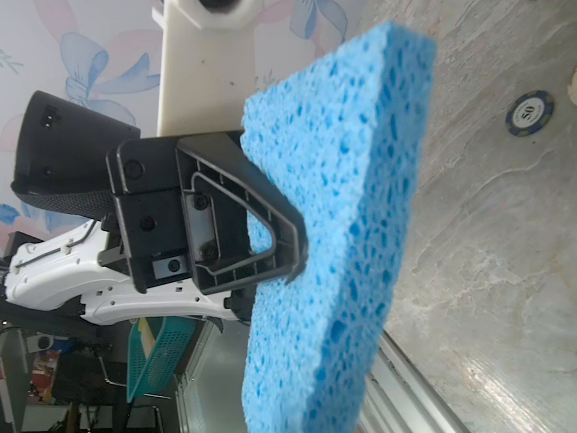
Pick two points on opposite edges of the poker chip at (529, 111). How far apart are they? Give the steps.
Real size ≈ 3.8 cm
Edge pixels: (521, 95), (538, 130)
Size in the image = sqrt((538 - 521)^2 + (130 - 95)^2) = 39 px
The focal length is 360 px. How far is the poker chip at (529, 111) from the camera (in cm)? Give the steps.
Distance = focal length * real size / size in the image = 360 * 3.8 / 39 = 35.1 cm
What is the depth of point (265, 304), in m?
0.13
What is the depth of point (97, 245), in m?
0.32
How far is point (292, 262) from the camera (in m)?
0.10
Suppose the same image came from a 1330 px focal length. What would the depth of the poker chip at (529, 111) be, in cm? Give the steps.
Distance = focal length * real size / size in the image = 1330 * 3.8 / 39 = 129.6 cm
